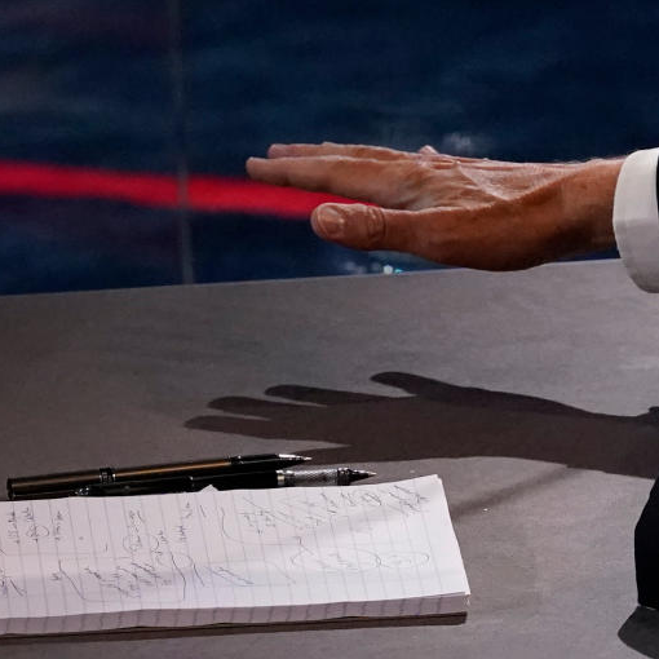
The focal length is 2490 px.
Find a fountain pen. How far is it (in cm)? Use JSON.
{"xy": [224, 481], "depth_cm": 108.8}
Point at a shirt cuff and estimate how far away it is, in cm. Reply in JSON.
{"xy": [641, 222], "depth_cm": 122.4}
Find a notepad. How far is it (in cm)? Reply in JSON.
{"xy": [122, 558], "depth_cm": 101.6}
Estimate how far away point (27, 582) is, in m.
1.00
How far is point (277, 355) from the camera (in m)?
1.24
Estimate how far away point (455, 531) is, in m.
1.06
